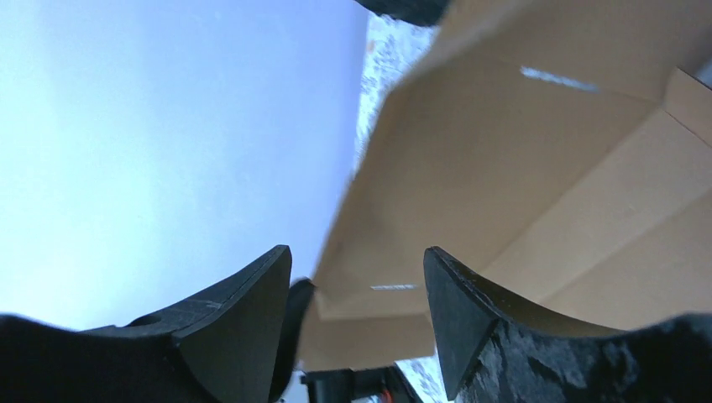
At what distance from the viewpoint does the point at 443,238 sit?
0.309m

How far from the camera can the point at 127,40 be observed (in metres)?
0.604

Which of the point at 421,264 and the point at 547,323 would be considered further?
the point at 421,264

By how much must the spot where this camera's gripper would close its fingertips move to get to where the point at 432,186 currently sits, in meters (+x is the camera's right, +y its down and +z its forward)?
(0.051, -0.031, 0.100)

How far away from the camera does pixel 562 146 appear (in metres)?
0.259

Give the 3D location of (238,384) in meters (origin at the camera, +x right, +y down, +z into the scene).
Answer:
(-0.029, 0.043, 0.086)

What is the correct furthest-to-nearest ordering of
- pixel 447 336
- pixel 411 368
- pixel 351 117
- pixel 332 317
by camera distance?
pixel 351 117 → pixel 411 368 → pixel 332 317 → pixel 447 336

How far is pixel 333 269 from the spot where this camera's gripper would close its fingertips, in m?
0.138

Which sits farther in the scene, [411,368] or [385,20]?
[385,20]

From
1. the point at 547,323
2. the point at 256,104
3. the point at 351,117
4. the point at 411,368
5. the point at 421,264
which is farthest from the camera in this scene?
the point at 351,117

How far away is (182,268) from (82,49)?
43.0 centimetres

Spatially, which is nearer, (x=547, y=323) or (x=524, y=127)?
(x=547, y=323)

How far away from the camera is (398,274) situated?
1.076 ft

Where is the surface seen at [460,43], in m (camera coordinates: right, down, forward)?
(0.048, -0.078, 0.173)

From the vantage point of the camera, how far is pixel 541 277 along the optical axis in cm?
34.2

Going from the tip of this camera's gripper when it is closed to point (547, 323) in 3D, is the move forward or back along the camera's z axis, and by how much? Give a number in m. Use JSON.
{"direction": "back", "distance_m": 0.080}

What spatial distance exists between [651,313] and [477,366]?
0.834 ft

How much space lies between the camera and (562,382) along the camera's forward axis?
0.176 feet

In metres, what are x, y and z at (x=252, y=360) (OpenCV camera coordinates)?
(-0.029, 0.041, 0.097)

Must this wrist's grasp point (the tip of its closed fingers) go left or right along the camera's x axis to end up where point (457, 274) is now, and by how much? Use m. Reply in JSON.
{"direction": "right", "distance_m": 0.030}

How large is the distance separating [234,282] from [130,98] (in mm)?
679

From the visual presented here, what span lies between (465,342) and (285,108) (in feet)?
2.326

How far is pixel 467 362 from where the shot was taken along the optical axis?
0.300 feet

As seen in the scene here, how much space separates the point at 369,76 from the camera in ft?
2.278

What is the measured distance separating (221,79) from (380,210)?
22.13 inches

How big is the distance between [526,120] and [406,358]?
28.3cm

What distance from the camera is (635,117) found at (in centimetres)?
25.3
